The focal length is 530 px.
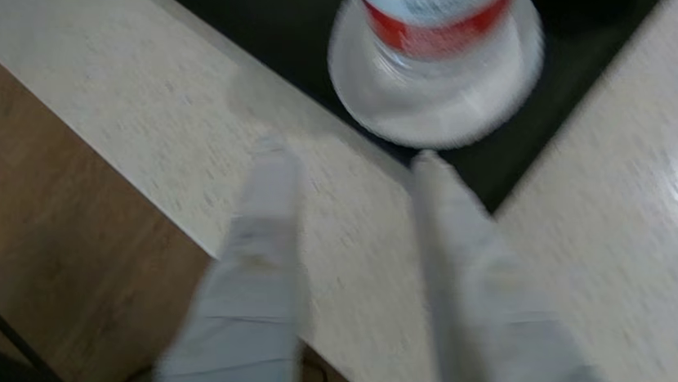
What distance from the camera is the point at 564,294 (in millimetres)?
239

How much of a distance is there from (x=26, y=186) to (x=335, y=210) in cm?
143.7

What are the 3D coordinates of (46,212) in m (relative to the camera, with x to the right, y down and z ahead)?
(-0.798, 0.059, 1.380)

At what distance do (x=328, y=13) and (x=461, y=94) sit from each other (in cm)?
8.9

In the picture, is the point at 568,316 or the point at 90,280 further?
the point at 90,280

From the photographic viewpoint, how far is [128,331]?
1262 millimetres

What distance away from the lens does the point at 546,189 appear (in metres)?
0.25

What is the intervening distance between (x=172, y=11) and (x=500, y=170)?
206mm

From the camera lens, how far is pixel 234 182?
0.927 feet

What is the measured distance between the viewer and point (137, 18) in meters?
0.31

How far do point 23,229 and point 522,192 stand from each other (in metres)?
1.50

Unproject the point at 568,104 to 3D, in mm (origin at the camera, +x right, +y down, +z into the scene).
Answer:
(104, -39, 245)

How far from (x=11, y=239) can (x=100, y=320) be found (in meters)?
0.39

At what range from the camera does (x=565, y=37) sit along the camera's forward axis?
24.9cm

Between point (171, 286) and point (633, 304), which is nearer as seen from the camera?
point (633, 304)

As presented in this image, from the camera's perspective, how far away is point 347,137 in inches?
10.69

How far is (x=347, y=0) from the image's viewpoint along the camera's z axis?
0.918ft

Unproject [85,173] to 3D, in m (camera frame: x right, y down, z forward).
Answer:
(-0.673, -0.046, 1.355)

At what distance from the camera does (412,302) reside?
0.25 meters

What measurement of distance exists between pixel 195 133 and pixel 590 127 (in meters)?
0.20

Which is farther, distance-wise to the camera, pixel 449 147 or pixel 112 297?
pixel 112 297
